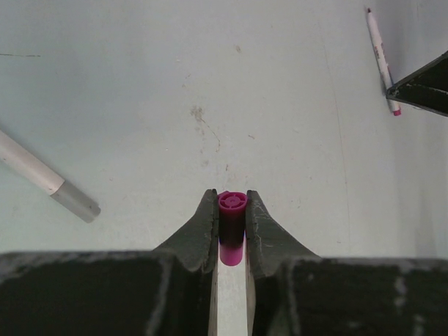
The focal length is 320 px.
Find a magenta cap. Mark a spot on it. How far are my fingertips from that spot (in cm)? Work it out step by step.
Where the fingertips would meet: pixel (233, 198), depth: about 14.9 cm
Magenta cap: pixel (231, 229), depth: about 12.4 cm
Ahead = object depth - fingertip depth = 12.4 - 14.9 = -2.5 cm
Right of the fingertips: about -0.1 cm
Down from the fingertips: about 0.9 cm
Total distance = sqrt(ahead^2 + right^2 + down^2) = sqrt((-2.5)^2 + (-0.1)^2 + 0.9^2) = 2.7 cm
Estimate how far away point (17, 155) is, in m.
0.18
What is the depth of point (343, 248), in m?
0.35
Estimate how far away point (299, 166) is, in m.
0.32
